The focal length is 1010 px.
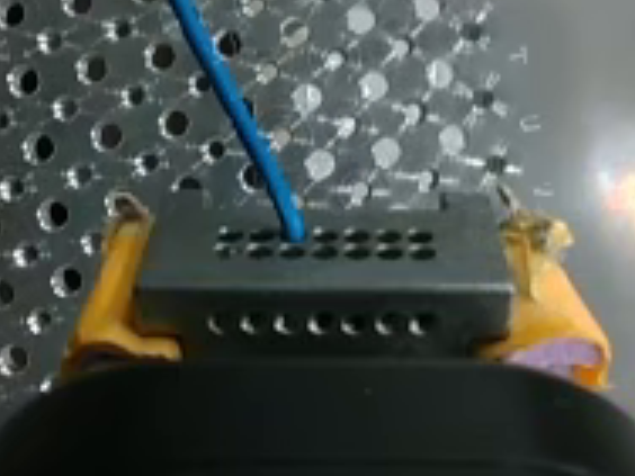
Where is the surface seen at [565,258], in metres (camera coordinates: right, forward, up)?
(0.077, 0.314, -0.006)

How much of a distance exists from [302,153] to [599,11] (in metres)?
0.102

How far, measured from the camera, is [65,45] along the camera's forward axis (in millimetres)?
311

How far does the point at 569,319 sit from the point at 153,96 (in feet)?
0.699

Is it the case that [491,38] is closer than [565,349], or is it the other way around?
[565,349]

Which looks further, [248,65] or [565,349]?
[248,65]

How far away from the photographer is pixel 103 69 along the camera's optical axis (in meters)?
0.314

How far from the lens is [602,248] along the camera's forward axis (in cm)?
31.6

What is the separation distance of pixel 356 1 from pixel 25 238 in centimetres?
12.5

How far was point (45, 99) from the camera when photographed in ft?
1.021

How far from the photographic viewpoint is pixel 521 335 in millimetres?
117

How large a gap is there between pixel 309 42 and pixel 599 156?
0.316 ft

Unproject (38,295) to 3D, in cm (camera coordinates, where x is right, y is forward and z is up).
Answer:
(-8.6, 31.4, -1.8)

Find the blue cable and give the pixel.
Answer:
[190,32]

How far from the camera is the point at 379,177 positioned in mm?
310

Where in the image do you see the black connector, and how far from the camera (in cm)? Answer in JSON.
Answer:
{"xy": [319, 285], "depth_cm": 11.3}

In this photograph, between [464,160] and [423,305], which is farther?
[464,160]

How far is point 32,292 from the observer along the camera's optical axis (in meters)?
0.314

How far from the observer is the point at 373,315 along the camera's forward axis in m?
0.114
